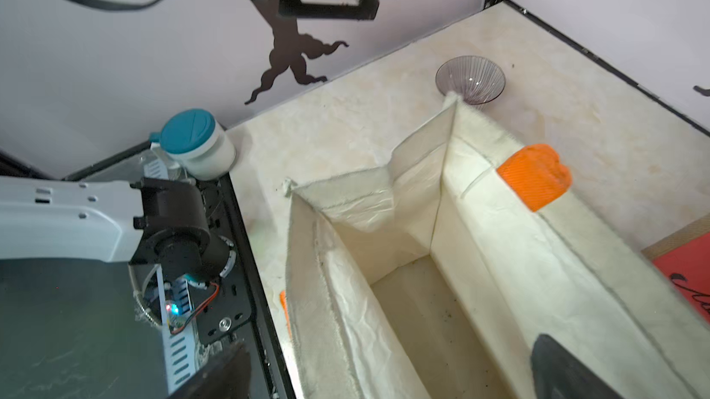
Tell me how far into the scene the orange strap at [533, 172] sits, measured from the camera. [cm]
Depth: 19.2cm.

From the tips of the fingers, how far forward along the approach axis is the bag at [390, 281]? [cm]
23.3cm or so.

Report the horizontal and vertical correction that brings the gripper in line with the orange strap at [533, 172]. [cm]
I'd say 9.4cm right and 1.3cm up.

